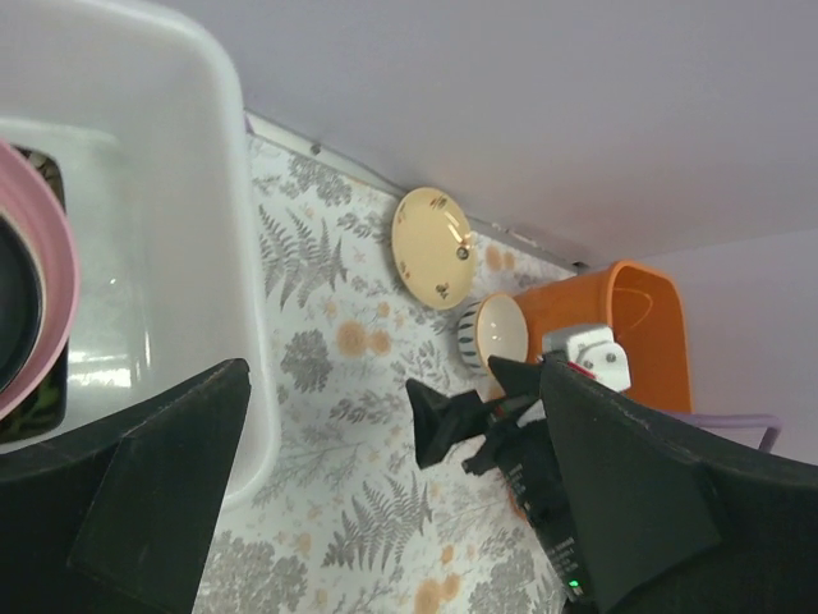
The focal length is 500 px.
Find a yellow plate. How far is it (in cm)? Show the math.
Pixel: (432, 242)
Edge pixels: (434, 189), (434, 307)
Apparent span = 307 - 189 = 118 px
Physical span: about 14.9 cm
Distance = focal length * physical span / apparent span = 500 * 14.9 / 118 = 63.1 cm
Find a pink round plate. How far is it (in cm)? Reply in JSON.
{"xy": [30, 205], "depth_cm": 29.3}
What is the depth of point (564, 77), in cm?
41.8
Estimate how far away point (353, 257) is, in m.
0.549
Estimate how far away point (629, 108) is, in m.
0.457
